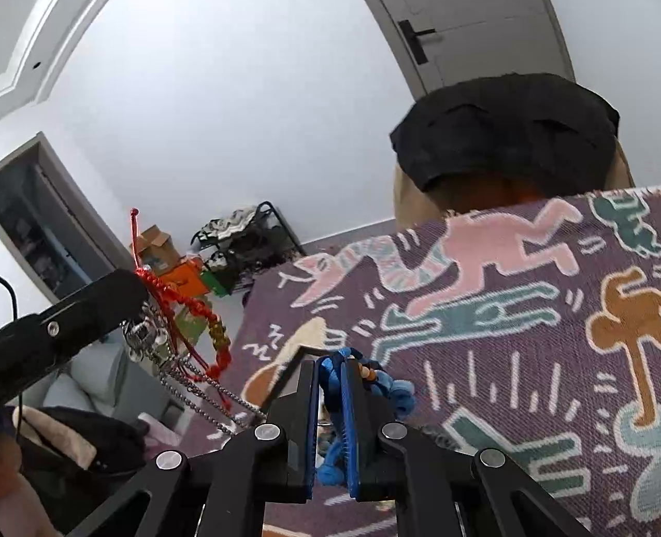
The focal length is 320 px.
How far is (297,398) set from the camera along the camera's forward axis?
94 millimetres

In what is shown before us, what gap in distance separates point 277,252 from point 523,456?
1.86 metres

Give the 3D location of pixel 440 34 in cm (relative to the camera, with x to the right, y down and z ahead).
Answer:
(51.4, -110.7, 113.4)

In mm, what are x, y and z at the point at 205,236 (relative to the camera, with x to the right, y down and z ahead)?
(-815, -214, 1971)

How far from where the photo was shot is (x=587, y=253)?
0.31 metres

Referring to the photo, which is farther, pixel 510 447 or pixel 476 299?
pixel 476 299

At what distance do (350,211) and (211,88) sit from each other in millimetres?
1117

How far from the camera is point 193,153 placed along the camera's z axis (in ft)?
5.95

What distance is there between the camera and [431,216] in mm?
621

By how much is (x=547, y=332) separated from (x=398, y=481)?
29.6cm

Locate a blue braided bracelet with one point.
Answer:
[388, 388]

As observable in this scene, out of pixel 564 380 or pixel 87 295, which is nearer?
pixel 87 295

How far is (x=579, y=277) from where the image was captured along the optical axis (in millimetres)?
296

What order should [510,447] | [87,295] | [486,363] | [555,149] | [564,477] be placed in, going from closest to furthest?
[87,295] → [564,477] → [510,447] → [486,363] → [555,149]

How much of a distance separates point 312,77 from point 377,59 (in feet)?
1.13

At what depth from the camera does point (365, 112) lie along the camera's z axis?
1.50 meters

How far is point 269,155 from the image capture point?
175.4 cm

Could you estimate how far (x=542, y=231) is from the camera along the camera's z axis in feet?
1.19
